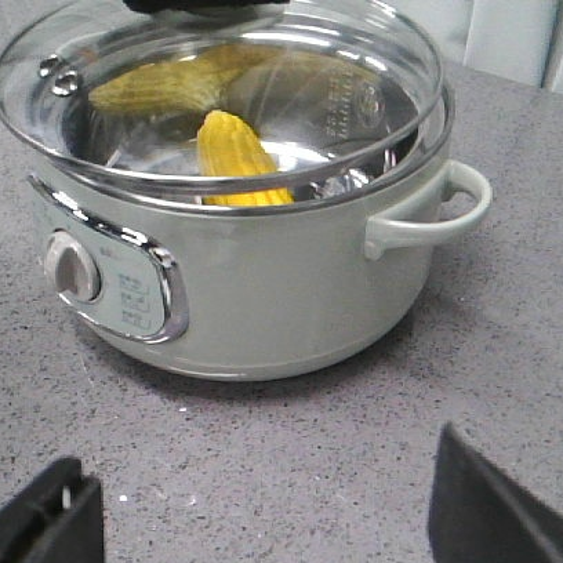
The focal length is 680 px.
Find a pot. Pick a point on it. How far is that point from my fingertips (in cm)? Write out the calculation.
Where the fingertips would meet: pixel (267, 501), depth: about 11.7 cm
Pot: pixel (268, 297), depth: about 33.5 cm
Ahead = object depth - fingertip depth = 33.5 - 11.7 = 21.8 cm
Right of the fingertips: about 0.6 cm
Down from the fingertips: about -4.1 cm
Distance = sqrt(ahead^2 + right^2 + down^2) = sqrt(21.8^2 + 0.6^2 + (-4.1)^2) = 22.2 cm
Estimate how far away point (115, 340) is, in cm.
38.1
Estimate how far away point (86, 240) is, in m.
0.337
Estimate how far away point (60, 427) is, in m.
0.386
